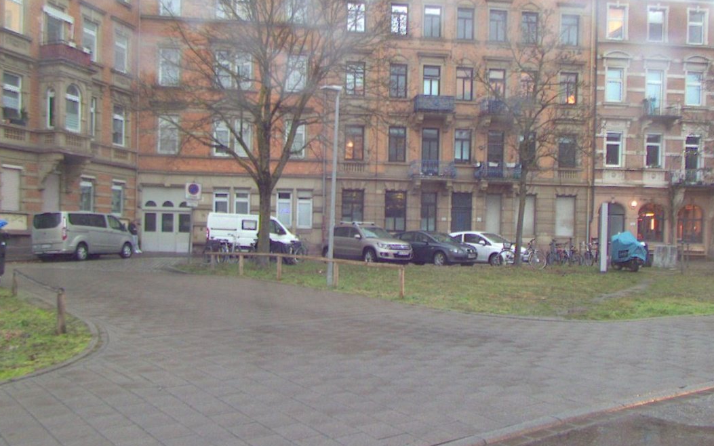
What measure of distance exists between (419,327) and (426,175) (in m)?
28.3

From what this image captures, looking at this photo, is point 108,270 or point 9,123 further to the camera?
point 9,123

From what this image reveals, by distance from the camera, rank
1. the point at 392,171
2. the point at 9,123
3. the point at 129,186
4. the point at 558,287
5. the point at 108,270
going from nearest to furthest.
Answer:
the point at 558,287 < the point at 108,270 < the point at 9,123 < the point at 129,186 < the point at 392,171

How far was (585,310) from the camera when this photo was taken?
12358 millimetres

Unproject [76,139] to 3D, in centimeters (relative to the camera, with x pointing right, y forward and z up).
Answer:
(-1282, 3039, 364)

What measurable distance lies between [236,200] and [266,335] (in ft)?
96.6

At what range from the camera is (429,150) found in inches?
1542

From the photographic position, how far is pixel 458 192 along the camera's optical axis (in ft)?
130

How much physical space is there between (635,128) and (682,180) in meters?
3.98

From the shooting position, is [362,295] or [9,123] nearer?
[362,295]

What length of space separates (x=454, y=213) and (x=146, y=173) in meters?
17.6

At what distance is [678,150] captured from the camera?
41.5 meters

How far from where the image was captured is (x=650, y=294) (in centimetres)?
1661

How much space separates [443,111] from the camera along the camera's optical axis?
125 ft

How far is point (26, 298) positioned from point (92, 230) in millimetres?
15516

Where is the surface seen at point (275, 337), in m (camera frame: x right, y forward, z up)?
(-1.06, 8.65, -1.43)

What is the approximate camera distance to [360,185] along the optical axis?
126ft

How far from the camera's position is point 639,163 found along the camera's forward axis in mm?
41089

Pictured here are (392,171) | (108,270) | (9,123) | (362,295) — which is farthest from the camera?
(392,171)

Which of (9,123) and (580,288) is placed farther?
(9,123)

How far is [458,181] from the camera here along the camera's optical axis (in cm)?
3928

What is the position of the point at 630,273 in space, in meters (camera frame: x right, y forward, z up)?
(9.37, 23.51, -1.67)

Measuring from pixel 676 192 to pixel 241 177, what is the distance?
25.8 meters
